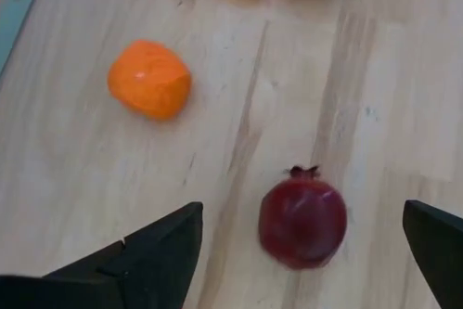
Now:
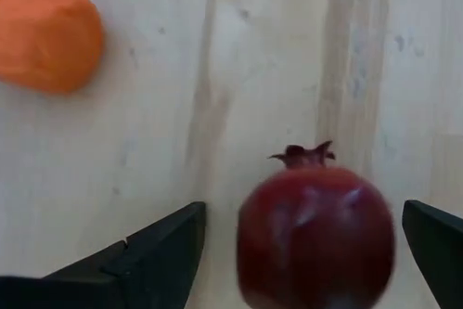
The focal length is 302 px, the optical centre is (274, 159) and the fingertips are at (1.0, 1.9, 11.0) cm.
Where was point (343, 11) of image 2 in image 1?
[335, 89]
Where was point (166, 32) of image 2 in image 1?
[227, 87]
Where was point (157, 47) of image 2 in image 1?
[220, 96]
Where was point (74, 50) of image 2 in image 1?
[179, 98]
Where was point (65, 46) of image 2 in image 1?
[175, 97]
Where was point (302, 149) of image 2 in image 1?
[301, 169]
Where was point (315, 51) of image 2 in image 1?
[315, 111]
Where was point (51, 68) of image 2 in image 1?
[166, 108]
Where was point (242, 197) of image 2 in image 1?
[264, 192]
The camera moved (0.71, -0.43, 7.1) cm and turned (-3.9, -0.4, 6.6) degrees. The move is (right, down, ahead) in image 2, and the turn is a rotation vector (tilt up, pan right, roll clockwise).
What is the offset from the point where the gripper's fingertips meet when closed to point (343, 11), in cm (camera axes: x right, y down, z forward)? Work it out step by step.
In image 1: (335, 89)
Lens distortion: small
With the camera's turn undone = (335, 89) rotated by (3.9, 0.4, -6.6) degrees = (329, 60)
Parallax in y = 60 - 11 = 49 px
Pixels from centre = 60 - 159 = -99 px
Depth = (focal length × move down - pixels from centre × move ahead) / parallax = (302 × (-0.43) - (-99) × 7.1) / 49 = (-129.86 - (-702.9)) / 49 = 573.04 / 49 = 11.7 cm
Right of the camera = (x - centre x) × depth / focal length = (343 - 274) × 11.7 / 302 = 2.7 cm
Down from the camera = (y - centre y) × depth / focal length = (11 - 159) × 11.7 / 302 = -5.7 cm
Offset = (right, down, depth) - fingertips = (2.7, -5.7, 11.7) - (1.0, 1.9, 11.0) = (1.7, -7.6, 0.7) cm
Between the fingers? no
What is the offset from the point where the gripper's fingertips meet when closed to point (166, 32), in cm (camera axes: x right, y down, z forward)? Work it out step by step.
In image 1: (227, 87)
Lens distortion: small
With the camera's turn undone = (227, 87) rotated by (3.9, 0.4, -6.6) degrees = (219, 71)
Parallax in x = 219 - 166 = 53 px
Pixels from centre = 219 - 274 = -55 px
Depth = (focal length × move right - pixels from centre × move ahead) / parallax = (302 × 0.71 - (-55) × 7.1) / 53 = (214.42 - (-390.5)) / 53 = 604.92 / 53 = 11.4 cm
Right of the camera = (x - centre x) × depth / focal length = (166 - 274) × 11.4 / 302 = -4.1 cm
Down from the camera = (y - centre y) × depth / focal length = (32 - 159) × 11.4 / 302 = -4.8 cm
Offset = (right, down, depth) - fingertips = (-4.1, -4.8, 11.4) - (1.0, 1.9, 11.0) = (-5.1, -6.7, 0.4) cm
Between the fingers? no
